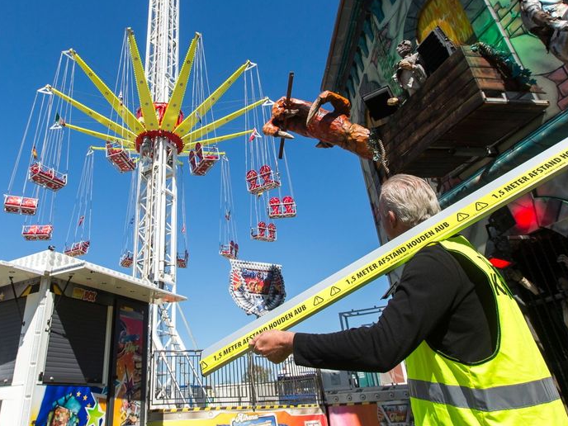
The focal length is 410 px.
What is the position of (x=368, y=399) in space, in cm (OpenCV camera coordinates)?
(170, 382, 861)

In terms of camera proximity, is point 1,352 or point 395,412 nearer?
point 1,352

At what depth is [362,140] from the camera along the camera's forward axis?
8700 millimetres

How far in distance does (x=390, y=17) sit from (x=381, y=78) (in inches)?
57.1

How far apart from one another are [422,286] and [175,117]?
20542 mm

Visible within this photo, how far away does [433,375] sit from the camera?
173 cm

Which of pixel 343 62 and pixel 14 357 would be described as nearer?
pixel 14 357

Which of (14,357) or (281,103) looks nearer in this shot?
(14,357)

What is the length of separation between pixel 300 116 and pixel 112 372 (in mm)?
6148

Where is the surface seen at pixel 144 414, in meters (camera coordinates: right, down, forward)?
(-2.43, 3.49, 6.99)

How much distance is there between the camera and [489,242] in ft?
24.8

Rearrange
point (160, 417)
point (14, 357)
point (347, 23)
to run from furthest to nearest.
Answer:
point (347, 23) → point (160, 417) → point (14, 357)

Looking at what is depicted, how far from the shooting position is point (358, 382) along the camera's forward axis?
34.8 ft

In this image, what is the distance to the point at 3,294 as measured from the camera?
6401 mm

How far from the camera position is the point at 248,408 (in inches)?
331

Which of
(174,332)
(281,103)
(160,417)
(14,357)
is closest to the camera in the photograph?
(14,357)

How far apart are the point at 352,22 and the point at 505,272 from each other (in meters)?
7.99

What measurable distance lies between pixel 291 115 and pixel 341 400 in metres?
6.23

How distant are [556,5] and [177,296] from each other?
7.64 meters

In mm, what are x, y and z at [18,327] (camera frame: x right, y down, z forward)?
(-4138, 1778, 6097)

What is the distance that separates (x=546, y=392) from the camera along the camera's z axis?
65.0 inches

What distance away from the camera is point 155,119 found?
20.4 metres

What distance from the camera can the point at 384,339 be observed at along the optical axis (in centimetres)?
154
